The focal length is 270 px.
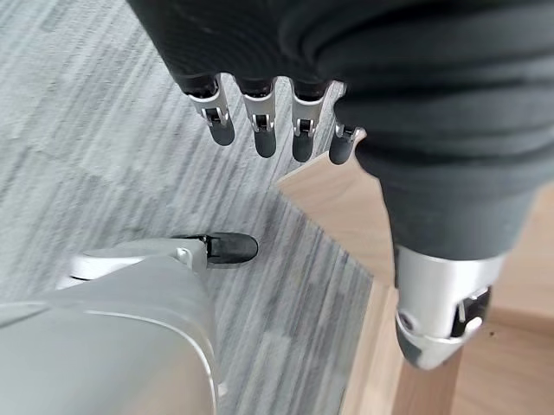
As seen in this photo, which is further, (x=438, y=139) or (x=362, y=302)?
(x=362, y=302)

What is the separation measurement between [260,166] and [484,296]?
63.1 centimetres

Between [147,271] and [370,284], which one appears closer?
[147,271]

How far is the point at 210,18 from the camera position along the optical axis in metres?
0.06

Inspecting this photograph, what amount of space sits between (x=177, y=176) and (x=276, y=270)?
316mm

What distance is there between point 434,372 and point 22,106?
1143mm

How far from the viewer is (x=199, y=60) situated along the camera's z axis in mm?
78

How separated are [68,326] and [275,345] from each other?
0.58 meters

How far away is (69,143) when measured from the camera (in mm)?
525

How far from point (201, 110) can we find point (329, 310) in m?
0.68

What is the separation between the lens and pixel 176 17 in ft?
0.21

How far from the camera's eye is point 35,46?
51.4 centimetres

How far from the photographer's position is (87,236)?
525 millimetres

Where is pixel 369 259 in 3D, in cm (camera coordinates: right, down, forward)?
(20.7, 8.9, 65.3)

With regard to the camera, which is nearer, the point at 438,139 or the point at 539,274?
the point at 438,139

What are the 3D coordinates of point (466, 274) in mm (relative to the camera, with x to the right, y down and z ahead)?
(46, 13, 69)

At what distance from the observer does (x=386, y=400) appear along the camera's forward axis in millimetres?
704

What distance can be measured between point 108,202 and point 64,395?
0.53 meters

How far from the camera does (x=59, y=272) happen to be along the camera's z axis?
1.653 ft

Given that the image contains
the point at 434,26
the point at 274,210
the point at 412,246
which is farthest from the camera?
the point at 274,210

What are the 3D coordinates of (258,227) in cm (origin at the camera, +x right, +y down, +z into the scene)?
(-6.0, 1.2, 65.9)

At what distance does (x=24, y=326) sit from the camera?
5.08 inches

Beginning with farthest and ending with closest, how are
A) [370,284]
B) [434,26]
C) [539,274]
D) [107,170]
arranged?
[370,284] > [107,170] > [539,274] > [434,26]
